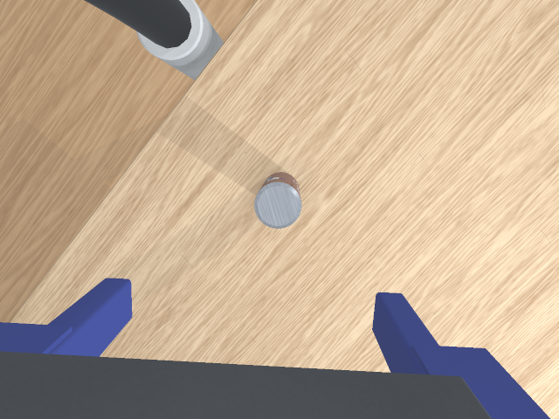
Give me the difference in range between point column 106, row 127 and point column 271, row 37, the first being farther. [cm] 78.6 centimetres
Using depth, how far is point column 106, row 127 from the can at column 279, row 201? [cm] 109.6 centimetres
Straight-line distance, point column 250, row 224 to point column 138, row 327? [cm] 24.5 centimetres
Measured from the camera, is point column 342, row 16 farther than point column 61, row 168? nope
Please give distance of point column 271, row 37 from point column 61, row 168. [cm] 111.4 centimetres
